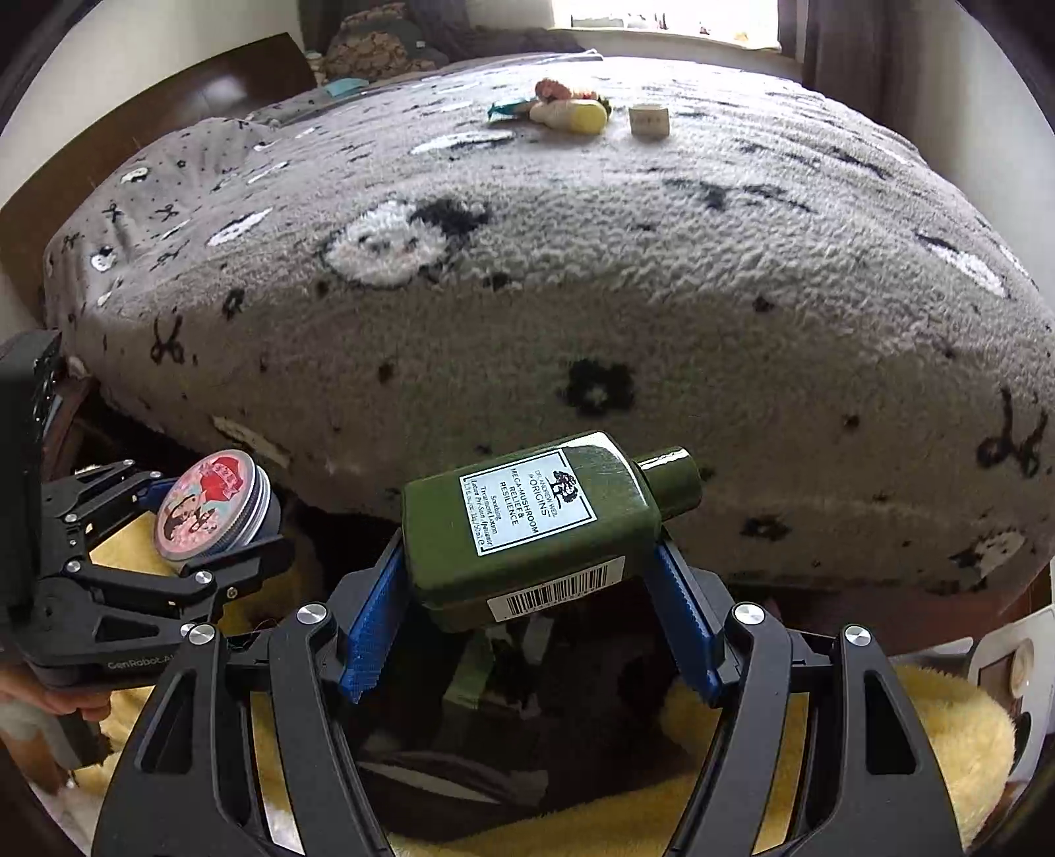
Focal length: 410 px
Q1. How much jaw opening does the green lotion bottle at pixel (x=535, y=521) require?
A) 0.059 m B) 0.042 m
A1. B

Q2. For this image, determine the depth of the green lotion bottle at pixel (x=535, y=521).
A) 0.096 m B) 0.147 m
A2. A

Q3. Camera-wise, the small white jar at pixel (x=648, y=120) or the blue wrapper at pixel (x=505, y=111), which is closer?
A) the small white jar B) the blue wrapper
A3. A

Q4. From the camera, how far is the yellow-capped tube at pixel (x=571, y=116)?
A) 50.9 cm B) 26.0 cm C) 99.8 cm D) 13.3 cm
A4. B

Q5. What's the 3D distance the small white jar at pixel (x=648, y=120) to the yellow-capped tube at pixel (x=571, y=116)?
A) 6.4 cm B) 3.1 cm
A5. A

